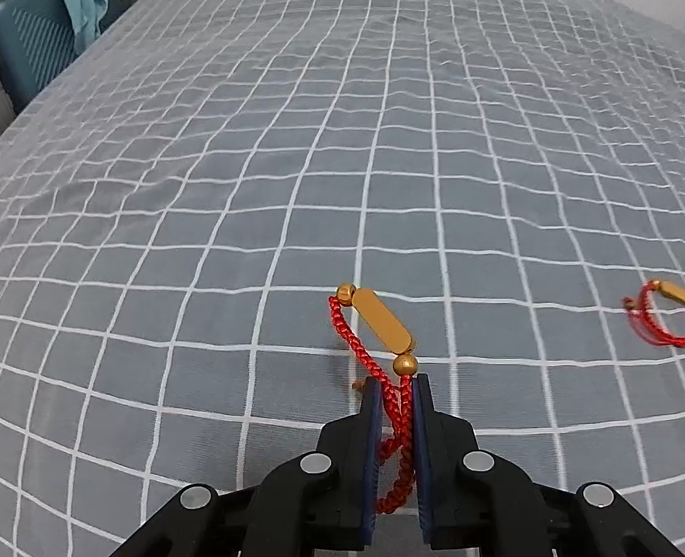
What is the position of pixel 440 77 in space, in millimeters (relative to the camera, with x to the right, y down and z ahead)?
(106, -235, 394)

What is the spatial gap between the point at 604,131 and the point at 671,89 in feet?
1.226

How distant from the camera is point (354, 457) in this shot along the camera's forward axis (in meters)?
0.076

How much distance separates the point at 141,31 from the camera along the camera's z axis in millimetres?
595

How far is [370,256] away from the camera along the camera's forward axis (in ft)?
0.739

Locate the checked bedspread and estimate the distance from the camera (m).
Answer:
(398, 137), 0.309 m

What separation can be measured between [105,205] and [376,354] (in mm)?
260

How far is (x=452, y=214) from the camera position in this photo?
0.247 meters

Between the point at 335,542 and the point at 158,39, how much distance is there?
802mm

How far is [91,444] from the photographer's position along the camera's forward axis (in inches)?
6.28

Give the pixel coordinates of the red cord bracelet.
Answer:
[372,339]

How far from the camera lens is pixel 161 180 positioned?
0.294 meters

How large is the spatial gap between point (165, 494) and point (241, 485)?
0.130 feet

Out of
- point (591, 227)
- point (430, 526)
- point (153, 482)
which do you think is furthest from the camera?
point (591, 227)

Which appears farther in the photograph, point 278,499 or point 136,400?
point 136,400

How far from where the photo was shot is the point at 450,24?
1.701 ft

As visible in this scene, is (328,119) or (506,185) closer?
(506,185)

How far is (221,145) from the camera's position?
32.0 cm

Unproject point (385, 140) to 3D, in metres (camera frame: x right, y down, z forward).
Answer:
(0.034, -0.115, 0.307)
